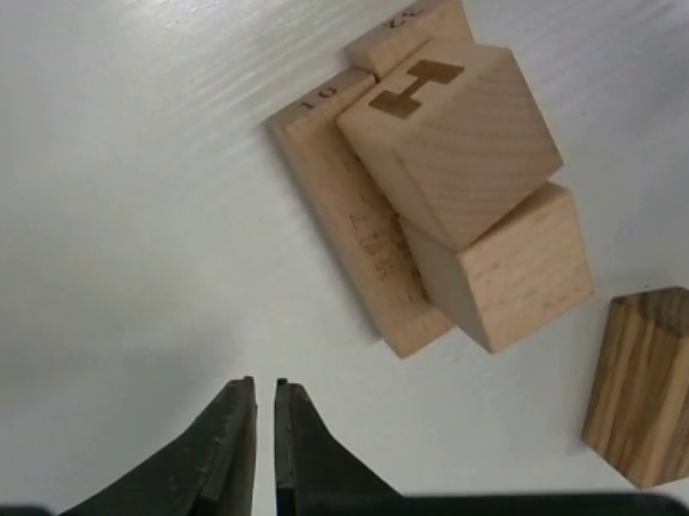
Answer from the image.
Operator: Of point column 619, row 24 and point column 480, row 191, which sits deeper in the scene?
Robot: Point column 619, row 24.
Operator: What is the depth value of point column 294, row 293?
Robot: ~18.2 centimetres.
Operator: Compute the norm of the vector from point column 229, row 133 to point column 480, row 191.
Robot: ~6.0 centimetres.
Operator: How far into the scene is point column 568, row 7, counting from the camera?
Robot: ~18.2 centimetres.
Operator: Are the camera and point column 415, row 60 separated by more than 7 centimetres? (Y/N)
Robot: Y.
